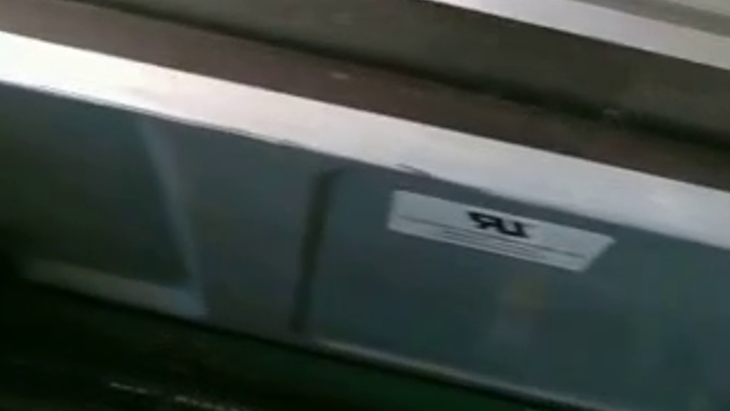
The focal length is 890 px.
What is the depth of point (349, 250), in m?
0.150
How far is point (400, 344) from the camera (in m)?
0.206
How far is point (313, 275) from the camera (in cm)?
16.7
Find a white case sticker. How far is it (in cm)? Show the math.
Position in the image: (418, 216)
Endpoints: (392, 209), (601, 255)
Size in pixels = √((601 - 392)² + (255 - 209)²) = 214 px
Real size ≈ 3.1 cm
Distance from the camera = focal length × real size / size in pixels = 890 × 3.1 / 214 = 12.9 cm
